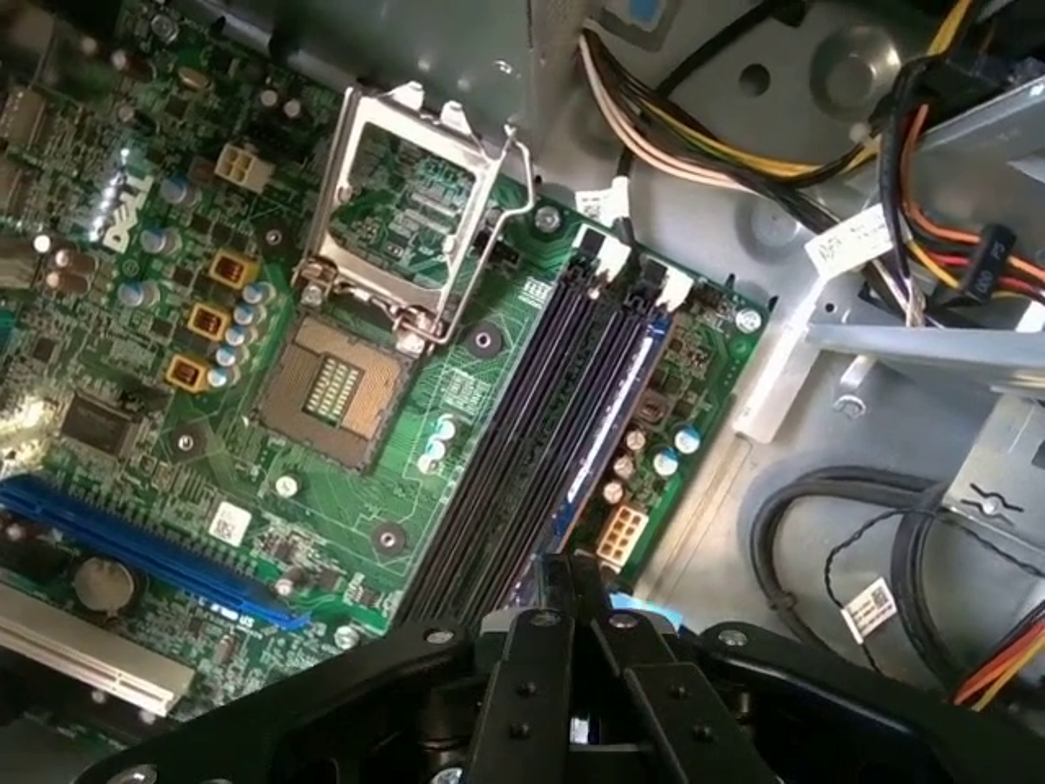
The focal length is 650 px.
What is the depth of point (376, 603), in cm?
22.3
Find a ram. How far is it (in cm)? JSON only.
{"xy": [624, 402], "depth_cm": 18.8}
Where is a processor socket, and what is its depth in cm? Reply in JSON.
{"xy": [333, 384], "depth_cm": 21.2}
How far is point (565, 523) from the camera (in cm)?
20.0
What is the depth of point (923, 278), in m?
0.182
